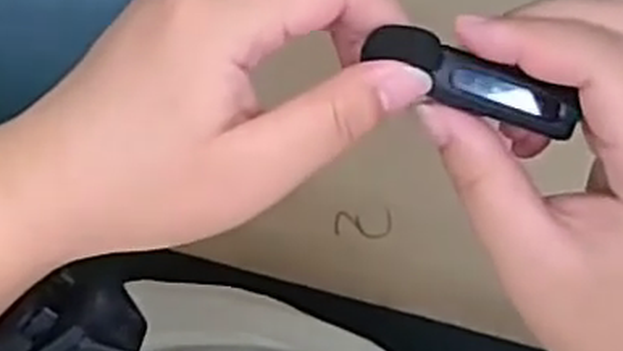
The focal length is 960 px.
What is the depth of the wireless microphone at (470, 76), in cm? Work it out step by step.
Edges: (365, 39), (577, 127)
True size across the view ~ 6.5 cm
Apparent size = sqrt((577 - 365)**2 + (127 - 39)**2) = 230 px
Depth = focal length * true size / apparent size = 960 * 6.5 / 230 = 27.1 cm
